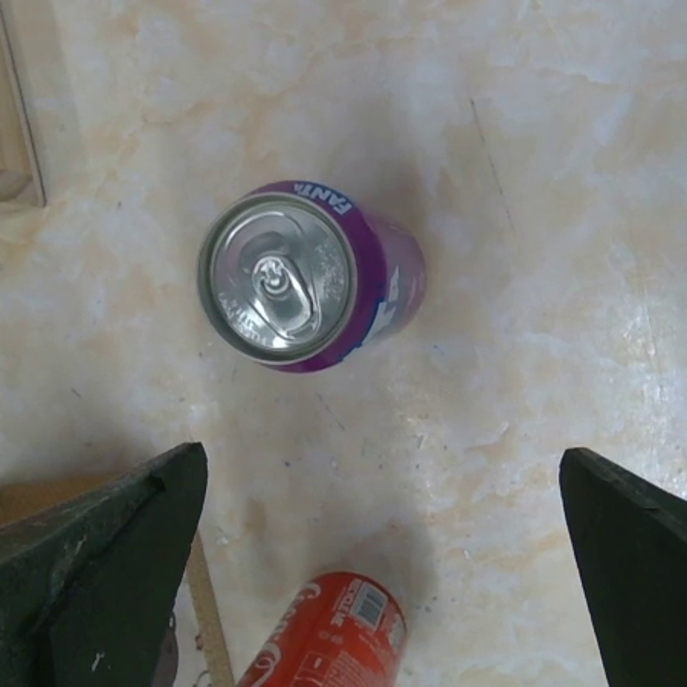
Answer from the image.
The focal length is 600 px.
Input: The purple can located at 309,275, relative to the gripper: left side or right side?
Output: left
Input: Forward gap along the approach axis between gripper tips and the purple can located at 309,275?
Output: about 2.5 in
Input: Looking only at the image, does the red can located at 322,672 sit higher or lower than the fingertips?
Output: lower
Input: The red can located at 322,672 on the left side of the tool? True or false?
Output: true
